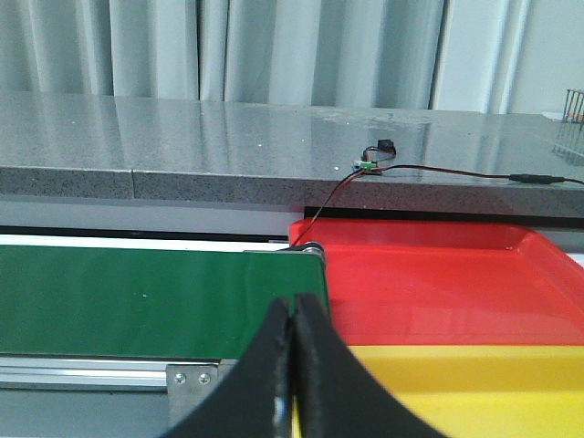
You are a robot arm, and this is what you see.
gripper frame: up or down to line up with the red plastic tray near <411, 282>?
For pointing at the red plastic tray near <411, 282>, the required vertical shift in the gripper frame is down.
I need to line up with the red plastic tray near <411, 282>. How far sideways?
For the fingers to line up with the red plastic tray near <411, 282>, the hand should shift 13.5 cm right.
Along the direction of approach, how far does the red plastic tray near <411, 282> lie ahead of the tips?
Ignoring sideways offset, the red plastic tray near <411, 282> is ahead of the fingertips along the gripper's axis by 36.1 cm.
